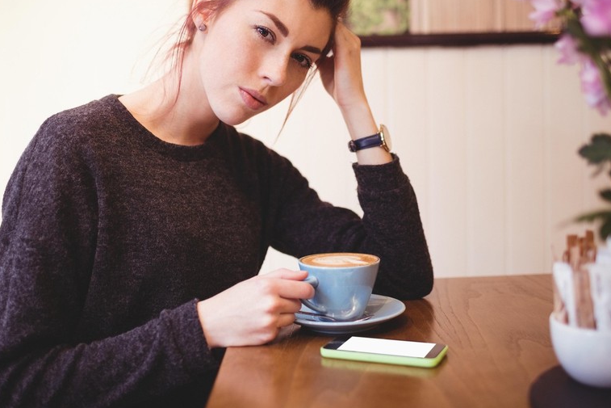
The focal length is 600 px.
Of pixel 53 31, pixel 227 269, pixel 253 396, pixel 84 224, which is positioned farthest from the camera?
pixel 53 31

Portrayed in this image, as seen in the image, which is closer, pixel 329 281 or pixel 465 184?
pixel 329 281

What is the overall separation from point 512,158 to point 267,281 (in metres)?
1.41

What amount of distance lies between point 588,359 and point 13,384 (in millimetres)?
667

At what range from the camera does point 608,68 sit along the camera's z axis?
505mm

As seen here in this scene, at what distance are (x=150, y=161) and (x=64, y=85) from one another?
0.96m

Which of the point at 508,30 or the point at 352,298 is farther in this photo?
the point at 508,30

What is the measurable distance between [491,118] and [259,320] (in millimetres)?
1421

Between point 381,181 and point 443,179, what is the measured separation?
91 centimetres

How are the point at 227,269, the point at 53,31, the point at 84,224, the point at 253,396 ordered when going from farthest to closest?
the point at 53,31
the point at 227,269
the point at 84,224
the point at 253,396

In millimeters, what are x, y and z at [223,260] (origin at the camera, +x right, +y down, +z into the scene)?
(-143, 99, 1052)

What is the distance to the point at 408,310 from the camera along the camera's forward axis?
0.95 meters

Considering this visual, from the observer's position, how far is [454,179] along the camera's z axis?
1.95m

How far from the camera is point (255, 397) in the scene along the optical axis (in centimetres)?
57

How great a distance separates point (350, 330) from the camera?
0.79m

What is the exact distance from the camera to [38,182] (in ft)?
2.82

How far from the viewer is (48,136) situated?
0.92 metres

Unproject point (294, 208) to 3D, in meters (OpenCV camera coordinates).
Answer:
(-0.02, 0.01, 1.27)

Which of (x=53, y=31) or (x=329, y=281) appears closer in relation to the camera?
(x=329, y=281)

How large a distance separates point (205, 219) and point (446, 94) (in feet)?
3.75

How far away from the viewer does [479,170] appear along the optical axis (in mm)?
1949

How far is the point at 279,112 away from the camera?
1.89 meters

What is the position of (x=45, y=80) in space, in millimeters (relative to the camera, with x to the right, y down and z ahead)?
(-781, -371, 1780)
